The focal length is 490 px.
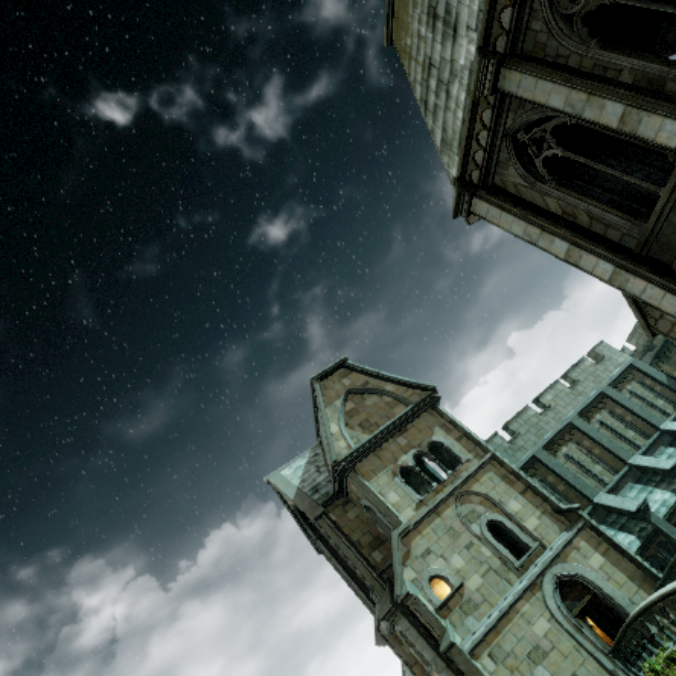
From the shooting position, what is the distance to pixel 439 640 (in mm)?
16714

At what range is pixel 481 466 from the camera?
21.5m

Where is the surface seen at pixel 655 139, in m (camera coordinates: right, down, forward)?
(6.58, -4.03, 10.29)

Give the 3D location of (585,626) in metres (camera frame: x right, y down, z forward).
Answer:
(8.97, 10.44, 16.62)

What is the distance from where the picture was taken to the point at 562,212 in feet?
43.7

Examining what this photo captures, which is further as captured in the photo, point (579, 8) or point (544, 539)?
point (544, 539)

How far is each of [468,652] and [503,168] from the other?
51.9 feet

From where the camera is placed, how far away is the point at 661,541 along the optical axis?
20.2 meters

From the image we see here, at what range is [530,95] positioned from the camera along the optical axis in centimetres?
1198

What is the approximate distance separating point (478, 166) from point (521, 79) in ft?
8.68

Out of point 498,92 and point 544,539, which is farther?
point 544,539

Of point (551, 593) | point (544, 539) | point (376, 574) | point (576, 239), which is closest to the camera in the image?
point (576, 239)

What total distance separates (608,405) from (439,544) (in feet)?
46.6

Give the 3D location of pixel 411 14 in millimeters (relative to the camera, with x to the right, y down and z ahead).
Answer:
(2409, -10168, 16303)

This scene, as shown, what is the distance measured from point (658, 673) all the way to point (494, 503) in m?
7.75

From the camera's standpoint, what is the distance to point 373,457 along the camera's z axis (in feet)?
72.4

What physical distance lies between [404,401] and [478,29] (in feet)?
51.3

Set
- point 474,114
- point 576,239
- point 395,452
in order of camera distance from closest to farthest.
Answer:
point 576,239, point 474,114, point 395,452

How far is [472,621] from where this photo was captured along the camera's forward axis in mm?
17015

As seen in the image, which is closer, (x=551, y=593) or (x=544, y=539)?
(x=551, y=593)

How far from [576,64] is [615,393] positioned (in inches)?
824

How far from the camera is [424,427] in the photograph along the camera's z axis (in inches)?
913

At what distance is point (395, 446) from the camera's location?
73.7 feet
